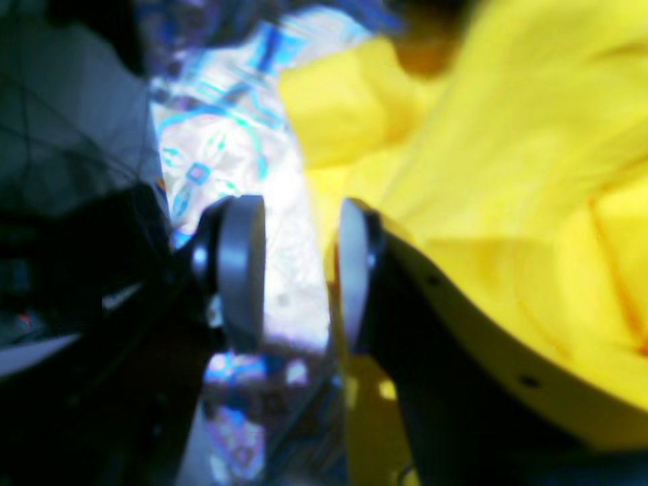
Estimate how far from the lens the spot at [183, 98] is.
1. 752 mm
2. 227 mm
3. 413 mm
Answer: 2
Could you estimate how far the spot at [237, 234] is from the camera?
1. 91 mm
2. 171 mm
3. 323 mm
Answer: 1
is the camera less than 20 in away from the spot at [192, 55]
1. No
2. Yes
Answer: 2
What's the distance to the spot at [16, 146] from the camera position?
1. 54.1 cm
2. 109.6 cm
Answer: 2
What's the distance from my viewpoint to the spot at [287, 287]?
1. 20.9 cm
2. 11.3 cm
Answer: 1
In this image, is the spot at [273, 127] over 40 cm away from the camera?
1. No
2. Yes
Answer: 1
